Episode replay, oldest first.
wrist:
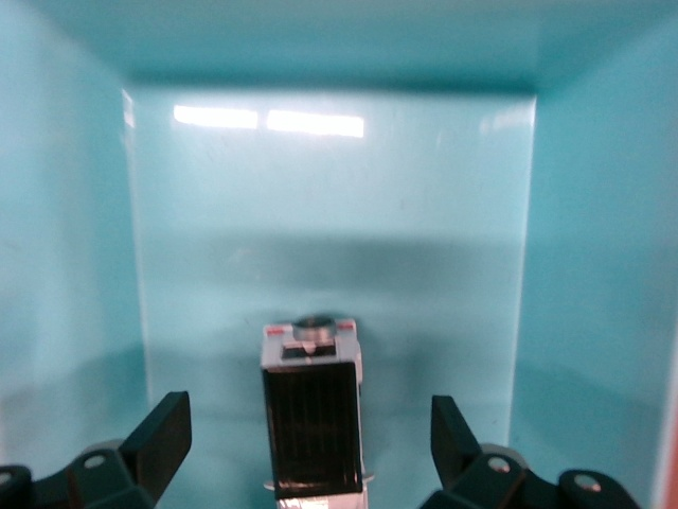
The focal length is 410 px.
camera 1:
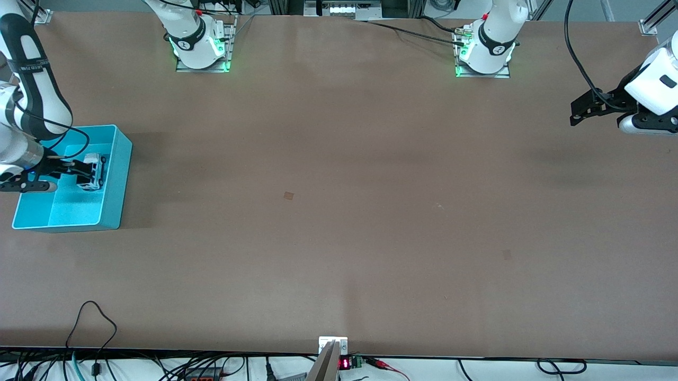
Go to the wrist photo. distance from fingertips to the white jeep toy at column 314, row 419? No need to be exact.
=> Roughly 28 mm.
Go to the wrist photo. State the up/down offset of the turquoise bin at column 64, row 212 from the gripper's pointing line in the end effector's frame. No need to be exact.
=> 77 mm up.
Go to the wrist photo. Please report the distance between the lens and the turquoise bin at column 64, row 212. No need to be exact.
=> Roughly 168 mm.
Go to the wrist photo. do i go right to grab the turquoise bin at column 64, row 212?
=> No.
